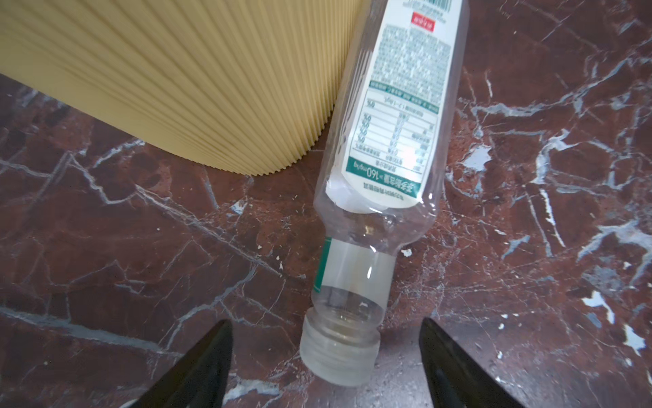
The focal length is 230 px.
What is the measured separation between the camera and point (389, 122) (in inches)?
4.22

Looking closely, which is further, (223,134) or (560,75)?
(560,75)

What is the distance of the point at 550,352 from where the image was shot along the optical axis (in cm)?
13.0

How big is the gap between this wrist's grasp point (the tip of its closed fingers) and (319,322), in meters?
0.019

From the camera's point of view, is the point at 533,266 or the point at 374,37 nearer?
the point at 374,37

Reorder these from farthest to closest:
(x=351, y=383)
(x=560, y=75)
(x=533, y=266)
(x=560, y=75) → (x=533, y=266) → (x=351, y=383)

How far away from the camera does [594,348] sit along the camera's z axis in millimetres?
128

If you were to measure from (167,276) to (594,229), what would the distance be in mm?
284

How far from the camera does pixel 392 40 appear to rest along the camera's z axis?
0.361ft

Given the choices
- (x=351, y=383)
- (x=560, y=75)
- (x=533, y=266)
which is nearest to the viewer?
(x=351, y=383)

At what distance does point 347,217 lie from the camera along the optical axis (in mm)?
110

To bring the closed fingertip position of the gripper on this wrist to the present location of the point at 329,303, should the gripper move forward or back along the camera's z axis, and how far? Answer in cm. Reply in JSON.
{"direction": "forward", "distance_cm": 1.8}

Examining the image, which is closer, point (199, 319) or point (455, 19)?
point (455, 19)

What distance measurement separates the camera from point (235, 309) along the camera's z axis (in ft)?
0.514

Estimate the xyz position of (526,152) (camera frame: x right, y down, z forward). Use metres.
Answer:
(0.136, -0.032, 0.154)

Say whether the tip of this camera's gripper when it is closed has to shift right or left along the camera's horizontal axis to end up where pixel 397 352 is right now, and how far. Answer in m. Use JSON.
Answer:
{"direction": "right", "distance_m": 0.045}

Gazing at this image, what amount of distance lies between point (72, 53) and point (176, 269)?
140mm

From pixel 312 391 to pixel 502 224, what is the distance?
6.12 inches

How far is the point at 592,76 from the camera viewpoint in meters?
0.158

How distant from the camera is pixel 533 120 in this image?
0.157 metres

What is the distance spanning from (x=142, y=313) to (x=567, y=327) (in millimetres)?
274

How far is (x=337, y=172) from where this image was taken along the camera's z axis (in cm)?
10.5

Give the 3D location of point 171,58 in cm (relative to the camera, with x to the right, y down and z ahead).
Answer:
(-4.6, -4.0, 6.8)

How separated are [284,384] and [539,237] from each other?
0.182 metres

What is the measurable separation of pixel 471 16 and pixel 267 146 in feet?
0.617

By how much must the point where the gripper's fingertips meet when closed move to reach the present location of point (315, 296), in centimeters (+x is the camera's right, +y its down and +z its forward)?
(-0.4, -0.6, 2.2)

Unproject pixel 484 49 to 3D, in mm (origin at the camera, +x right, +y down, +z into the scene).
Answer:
(120, -108, 172)
